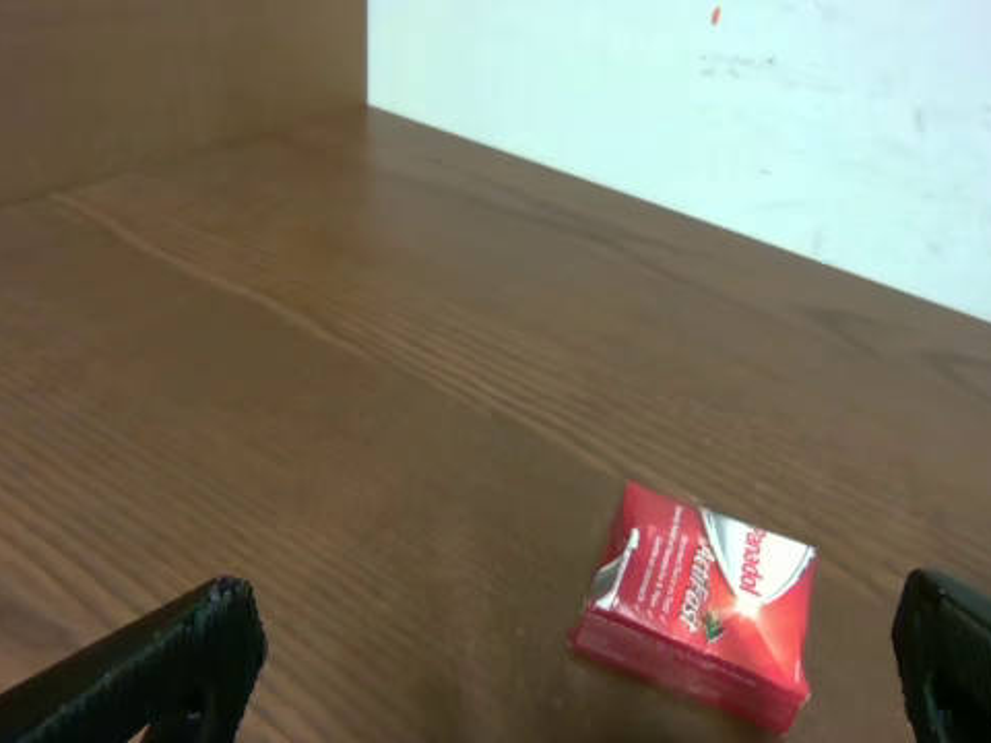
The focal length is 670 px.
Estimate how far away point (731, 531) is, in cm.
27.9
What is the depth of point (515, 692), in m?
0.246
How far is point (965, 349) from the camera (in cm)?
50.3
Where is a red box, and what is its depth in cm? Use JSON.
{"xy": [696, 605], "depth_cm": 24.9}
